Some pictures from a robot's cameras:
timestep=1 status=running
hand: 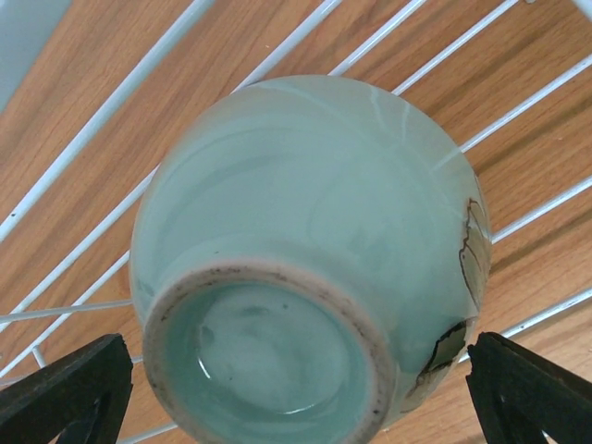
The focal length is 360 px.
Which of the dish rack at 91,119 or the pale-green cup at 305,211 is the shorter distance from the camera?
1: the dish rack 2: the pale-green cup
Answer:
2
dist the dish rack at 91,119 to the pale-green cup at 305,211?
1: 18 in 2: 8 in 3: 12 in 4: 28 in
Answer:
2
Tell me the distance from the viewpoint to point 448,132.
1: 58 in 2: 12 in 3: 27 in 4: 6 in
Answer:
4
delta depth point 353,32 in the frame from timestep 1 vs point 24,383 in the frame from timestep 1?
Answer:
3 in
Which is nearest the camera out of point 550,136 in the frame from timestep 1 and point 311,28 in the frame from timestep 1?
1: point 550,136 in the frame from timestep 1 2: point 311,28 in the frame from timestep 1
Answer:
1
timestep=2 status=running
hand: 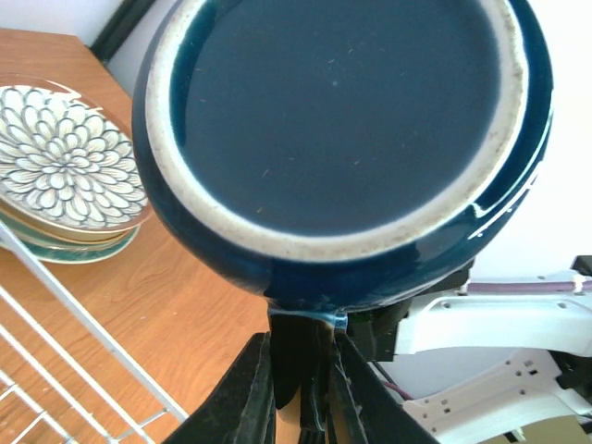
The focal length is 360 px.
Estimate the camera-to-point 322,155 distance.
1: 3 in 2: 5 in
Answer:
1
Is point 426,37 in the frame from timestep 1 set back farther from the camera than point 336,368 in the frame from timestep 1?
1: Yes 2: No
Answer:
1
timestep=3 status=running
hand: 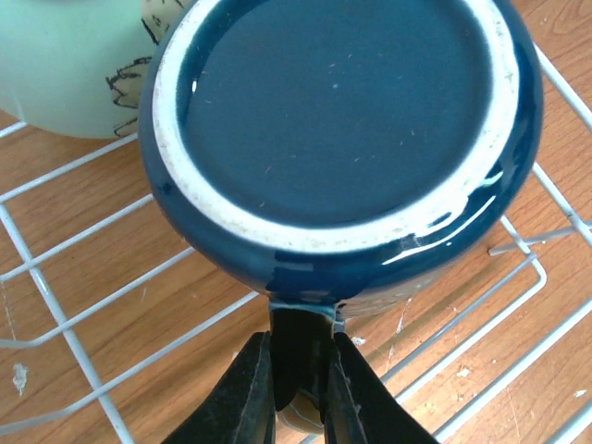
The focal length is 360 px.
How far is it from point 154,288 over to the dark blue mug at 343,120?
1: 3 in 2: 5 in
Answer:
2
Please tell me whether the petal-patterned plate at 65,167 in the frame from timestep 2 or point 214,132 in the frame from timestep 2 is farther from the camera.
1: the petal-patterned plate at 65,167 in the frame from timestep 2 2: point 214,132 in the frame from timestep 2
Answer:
1
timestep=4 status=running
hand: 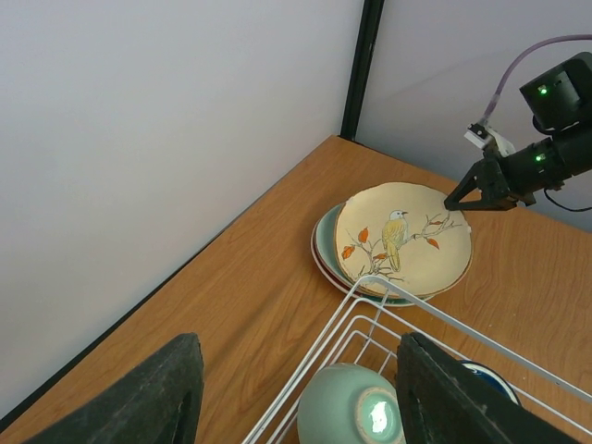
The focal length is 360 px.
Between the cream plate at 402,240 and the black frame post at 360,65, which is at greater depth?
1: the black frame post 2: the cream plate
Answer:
1
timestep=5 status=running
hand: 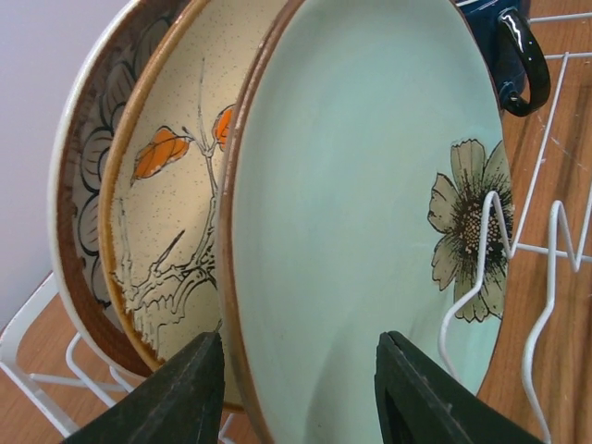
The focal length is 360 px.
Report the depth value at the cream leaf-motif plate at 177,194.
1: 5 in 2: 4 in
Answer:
1
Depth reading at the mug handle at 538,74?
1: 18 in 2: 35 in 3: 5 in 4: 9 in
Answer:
4
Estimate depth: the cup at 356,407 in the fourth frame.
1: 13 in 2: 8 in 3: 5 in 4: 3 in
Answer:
1
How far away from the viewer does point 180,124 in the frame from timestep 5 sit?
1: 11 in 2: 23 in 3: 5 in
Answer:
3
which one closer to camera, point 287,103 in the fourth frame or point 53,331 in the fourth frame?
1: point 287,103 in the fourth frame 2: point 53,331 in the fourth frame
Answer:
2
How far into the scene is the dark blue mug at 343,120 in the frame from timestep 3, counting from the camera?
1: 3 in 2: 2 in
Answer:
1
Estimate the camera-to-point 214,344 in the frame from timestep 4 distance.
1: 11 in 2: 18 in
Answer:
2
